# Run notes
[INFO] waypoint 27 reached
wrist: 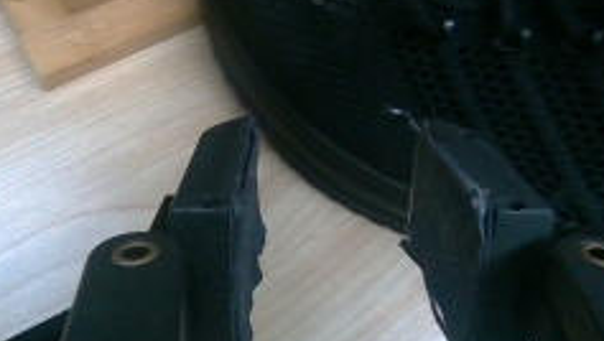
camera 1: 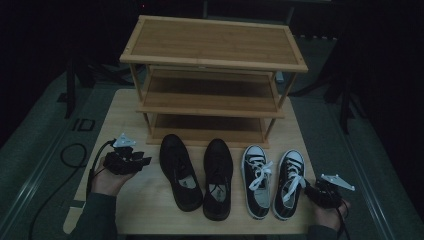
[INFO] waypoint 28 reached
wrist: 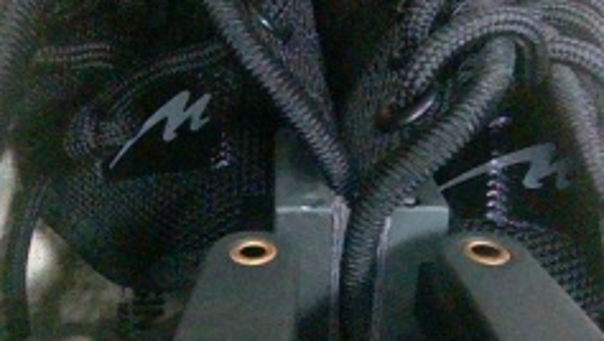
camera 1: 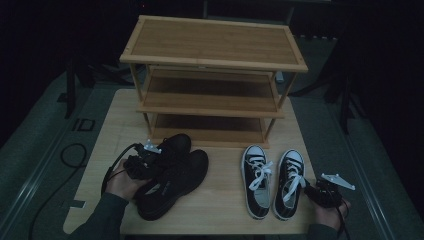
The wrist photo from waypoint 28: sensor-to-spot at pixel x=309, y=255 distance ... 82mm
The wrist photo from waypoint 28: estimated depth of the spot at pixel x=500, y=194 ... 98mm
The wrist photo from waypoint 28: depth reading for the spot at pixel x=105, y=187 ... 102mm
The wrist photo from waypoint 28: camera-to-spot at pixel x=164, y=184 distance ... 102mm
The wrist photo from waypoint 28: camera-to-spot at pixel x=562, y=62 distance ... 91mm
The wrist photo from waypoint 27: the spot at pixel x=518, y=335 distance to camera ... 82mm
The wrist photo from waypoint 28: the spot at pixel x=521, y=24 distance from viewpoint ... 86mm
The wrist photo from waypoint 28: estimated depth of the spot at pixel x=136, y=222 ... 102mm
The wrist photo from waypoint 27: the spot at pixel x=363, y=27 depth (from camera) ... 165mm
